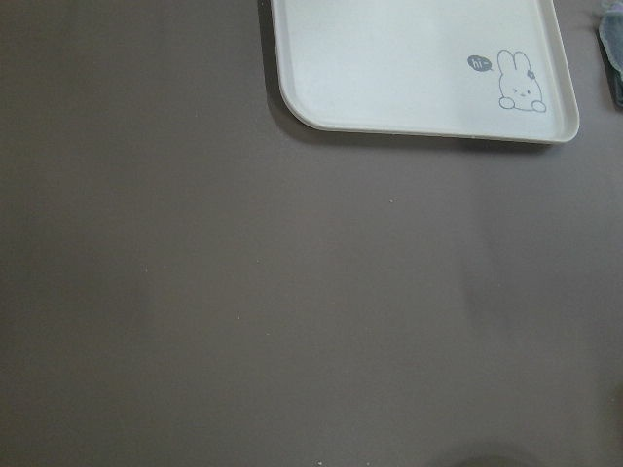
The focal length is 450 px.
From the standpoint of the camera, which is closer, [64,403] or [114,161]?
[64,403]

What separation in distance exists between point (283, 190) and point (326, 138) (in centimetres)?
5.6

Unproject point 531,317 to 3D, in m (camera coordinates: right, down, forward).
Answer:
(0.185, 0.069, 0.383)

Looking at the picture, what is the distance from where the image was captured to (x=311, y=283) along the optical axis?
31.5 cm

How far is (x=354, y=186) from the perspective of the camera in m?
0.344

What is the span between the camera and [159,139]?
0.296 metres

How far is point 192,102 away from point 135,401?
0.194 m

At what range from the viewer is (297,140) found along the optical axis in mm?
334

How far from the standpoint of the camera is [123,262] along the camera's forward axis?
0.273 metres

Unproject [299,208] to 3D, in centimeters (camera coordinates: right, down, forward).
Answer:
(-0.9, -2.0, 32.3)

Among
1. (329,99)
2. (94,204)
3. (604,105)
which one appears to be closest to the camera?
(94,204)

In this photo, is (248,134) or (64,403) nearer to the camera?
(64,403)

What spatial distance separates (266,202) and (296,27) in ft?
0.479

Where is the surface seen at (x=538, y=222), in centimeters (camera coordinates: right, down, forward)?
(20.5, -1.3, 40.9)

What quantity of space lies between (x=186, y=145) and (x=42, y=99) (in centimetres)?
8.8

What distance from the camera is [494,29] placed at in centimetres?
43.9

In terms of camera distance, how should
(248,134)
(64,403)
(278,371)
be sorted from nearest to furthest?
(64,403), (278,371), (248,134)

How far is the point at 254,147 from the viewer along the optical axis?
32.0 cm

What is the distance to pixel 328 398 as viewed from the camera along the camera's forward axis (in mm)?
303

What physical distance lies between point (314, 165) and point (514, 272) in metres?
0.197

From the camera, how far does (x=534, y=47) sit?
45.6cm

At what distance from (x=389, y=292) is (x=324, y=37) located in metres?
0.208

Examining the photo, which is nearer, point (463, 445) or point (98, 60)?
point (98, 60)
